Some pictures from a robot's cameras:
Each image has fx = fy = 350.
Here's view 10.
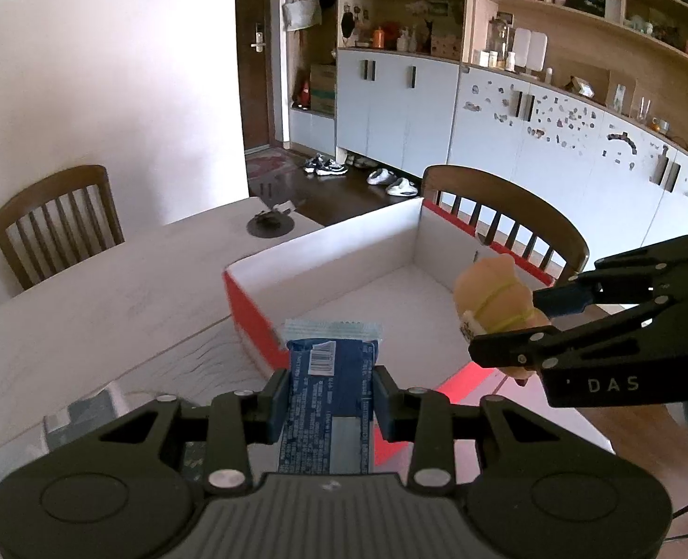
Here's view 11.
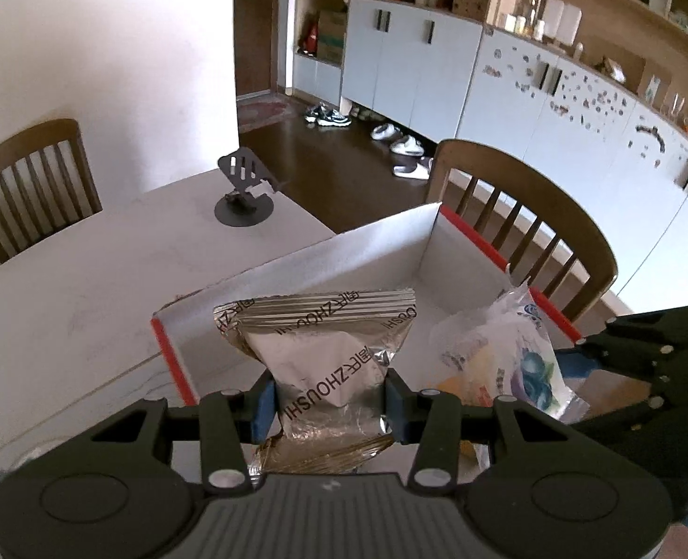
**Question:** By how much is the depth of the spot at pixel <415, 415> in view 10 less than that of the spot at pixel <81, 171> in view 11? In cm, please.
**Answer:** 67.0 cm.

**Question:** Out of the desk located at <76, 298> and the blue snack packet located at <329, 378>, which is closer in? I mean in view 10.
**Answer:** The blue snack packet.

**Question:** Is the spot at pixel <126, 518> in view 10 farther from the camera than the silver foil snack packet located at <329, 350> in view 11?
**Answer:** No.

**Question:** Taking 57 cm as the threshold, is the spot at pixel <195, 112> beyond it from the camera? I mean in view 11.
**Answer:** Yes.

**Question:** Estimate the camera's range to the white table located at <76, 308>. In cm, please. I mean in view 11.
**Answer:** ~33.1 cm.

